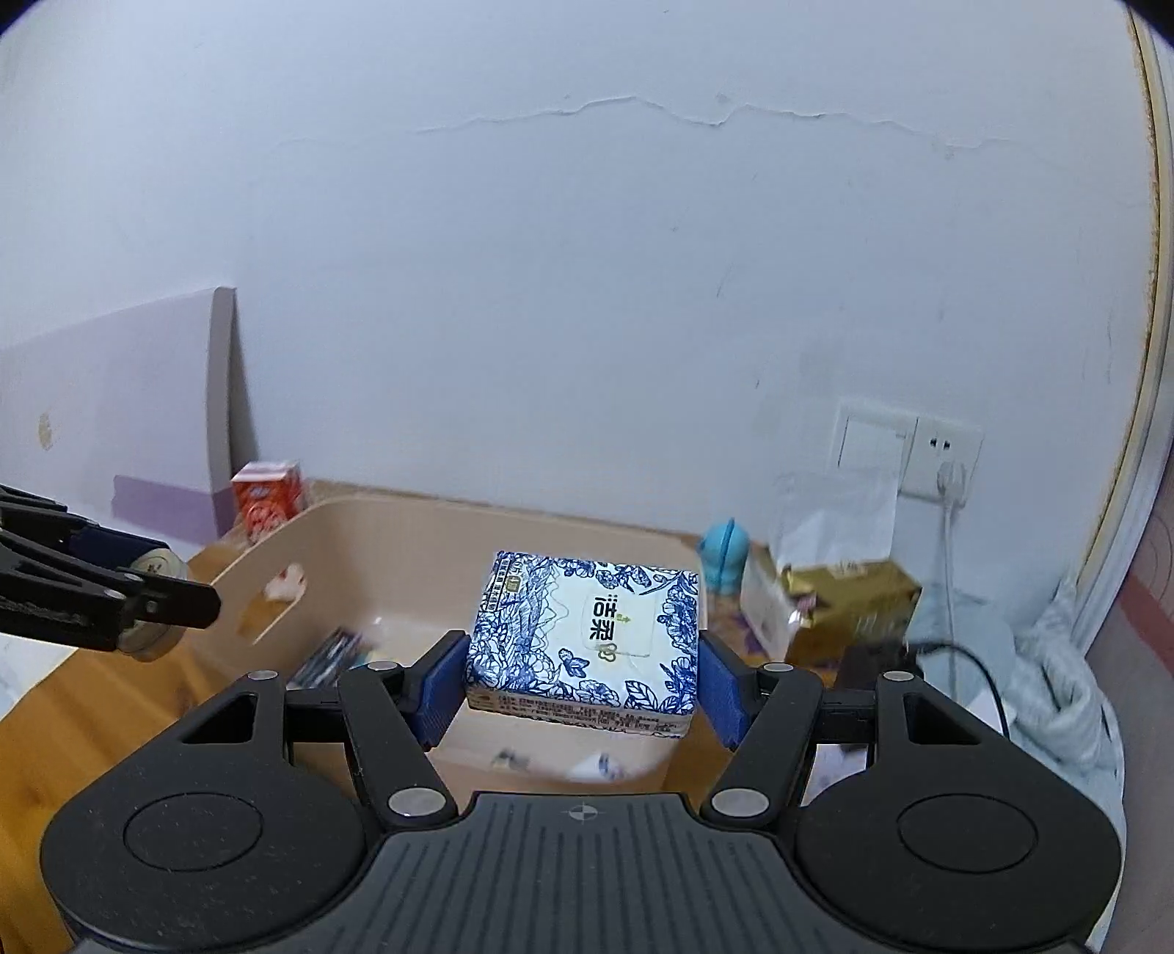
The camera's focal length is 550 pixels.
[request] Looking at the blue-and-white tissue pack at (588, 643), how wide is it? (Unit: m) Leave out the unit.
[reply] 0.052
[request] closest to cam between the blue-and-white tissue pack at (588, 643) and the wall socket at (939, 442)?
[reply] blue-and-white tissue pack
